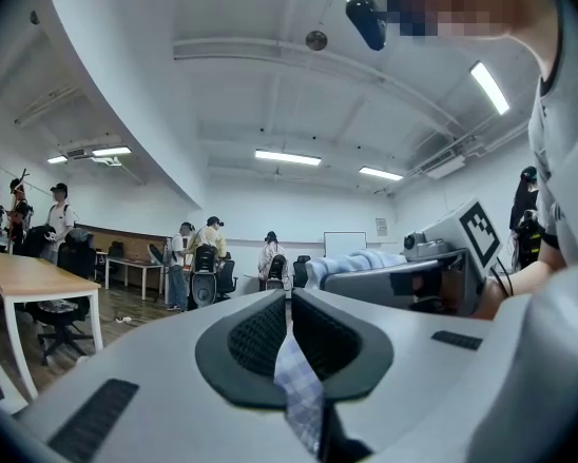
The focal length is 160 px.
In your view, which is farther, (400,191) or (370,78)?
(400,191)

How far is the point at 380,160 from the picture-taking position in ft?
10.589

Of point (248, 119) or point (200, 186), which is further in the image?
point (200, 186)

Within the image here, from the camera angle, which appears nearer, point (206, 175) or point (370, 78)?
point (370, 78)

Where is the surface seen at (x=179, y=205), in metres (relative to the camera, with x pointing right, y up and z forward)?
(-2.624, 0.584, 3.327)

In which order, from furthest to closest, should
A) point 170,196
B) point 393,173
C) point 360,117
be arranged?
point 170,196 > point 393,173 > point 360,117

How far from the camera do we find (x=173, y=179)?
189.3 cm

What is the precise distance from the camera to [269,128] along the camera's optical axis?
2.436 metres

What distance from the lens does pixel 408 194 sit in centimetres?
405.9

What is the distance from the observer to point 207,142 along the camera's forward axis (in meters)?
2.563

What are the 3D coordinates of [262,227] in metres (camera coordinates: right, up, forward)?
(-0.627, 0.095, 3.661)

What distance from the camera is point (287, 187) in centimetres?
390.4

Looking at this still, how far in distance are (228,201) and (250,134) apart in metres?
1.631

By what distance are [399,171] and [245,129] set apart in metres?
3.778

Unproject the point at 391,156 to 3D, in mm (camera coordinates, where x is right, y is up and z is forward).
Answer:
(2487, 1741, 3159)

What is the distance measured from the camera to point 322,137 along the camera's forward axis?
2.737 metres

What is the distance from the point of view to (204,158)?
289.3cm

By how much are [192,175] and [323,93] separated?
8.541ft

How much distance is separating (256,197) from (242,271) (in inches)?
69.20

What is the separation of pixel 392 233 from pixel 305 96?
452.2cm

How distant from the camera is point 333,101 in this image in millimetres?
1932

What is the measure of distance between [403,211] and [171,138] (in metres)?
5.829

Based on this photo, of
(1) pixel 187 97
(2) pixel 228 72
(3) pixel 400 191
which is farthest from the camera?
(3) pixel 400 191
